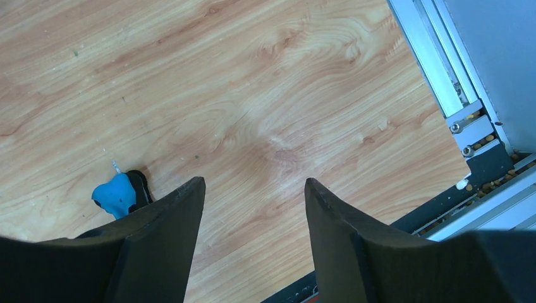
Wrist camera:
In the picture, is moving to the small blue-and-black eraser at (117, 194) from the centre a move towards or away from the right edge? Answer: away from
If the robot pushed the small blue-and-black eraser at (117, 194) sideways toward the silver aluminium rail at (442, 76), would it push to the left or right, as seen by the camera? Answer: right
